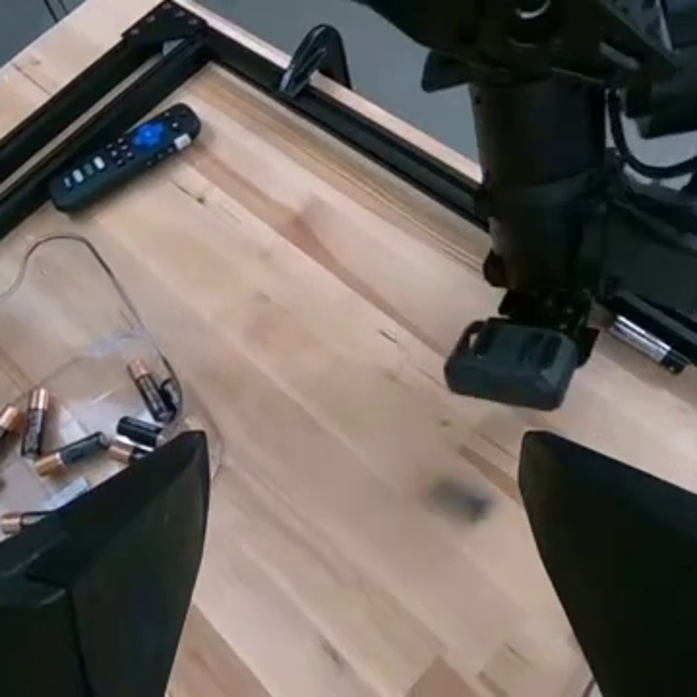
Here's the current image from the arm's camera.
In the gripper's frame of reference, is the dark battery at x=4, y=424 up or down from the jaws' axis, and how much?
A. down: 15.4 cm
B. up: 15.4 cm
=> A
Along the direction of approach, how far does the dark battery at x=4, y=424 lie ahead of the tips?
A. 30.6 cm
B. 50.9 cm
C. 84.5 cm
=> A
